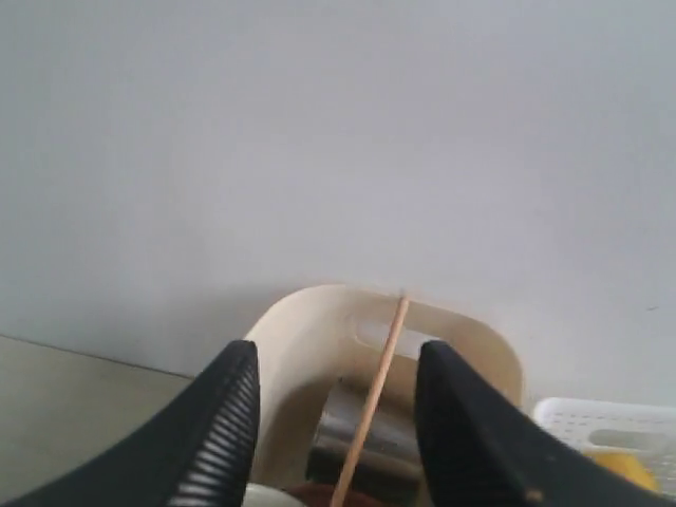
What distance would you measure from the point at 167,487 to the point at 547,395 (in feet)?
1.28

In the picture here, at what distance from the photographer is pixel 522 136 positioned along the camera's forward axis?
29.0 cm

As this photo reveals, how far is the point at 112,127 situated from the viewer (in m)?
0.37

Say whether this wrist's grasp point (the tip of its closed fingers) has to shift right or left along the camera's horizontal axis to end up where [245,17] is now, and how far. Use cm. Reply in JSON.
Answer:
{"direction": "left", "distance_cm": 5.2}

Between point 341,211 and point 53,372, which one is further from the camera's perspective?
point 53,372

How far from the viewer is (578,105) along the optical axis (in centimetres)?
27.2

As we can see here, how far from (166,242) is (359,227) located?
16.4 centimetres

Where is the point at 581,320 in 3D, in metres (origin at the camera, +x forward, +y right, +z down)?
(0.353, 0.165, 0.059)

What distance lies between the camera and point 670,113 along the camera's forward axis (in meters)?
0.26

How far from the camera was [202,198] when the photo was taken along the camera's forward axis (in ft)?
1.26

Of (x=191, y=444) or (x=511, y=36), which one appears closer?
(x=191, y=444)

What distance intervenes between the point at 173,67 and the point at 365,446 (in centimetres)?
29.5

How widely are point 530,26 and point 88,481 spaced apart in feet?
0.86

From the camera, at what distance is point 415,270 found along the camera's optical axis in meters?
0.37

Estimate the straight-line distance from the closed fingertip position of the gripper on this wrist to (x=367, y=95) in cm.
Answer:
21.6

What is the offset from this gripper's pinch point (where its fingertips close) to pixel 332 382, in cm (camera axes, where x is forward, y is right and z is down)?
(32.0, -0.4, 9.2)

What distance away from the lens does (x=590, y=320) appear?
13.81 inches

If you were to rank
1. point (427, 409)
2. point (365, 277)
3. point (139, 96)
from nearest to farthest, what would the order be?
point (427, 409), point (139, 96), point (365, 277)

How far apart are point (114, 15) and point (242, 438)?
30.2 centimetres

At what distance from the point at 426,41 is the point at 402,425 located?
0.28 meters

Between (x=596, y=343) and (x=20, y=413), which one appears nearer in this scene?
(x=596, y=343)

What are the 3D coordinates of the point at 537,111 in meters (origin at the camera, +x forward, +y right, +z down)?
(0.280, 0.108, -0.065)

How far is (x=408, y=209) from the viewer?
0.34 meters

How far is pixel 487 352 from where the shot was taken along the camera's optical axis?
0.35 metres

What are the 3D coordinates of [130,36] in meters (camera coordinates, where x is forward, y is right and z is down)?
(0.325, -0.127, -0.122)

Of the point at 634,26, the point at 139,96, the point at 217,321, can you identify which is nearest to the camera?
the point at 634,26

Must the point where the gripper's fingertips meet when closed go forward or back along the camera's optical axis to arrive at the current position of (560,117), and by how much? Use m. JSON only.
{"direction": "forward", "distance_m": 0.158}
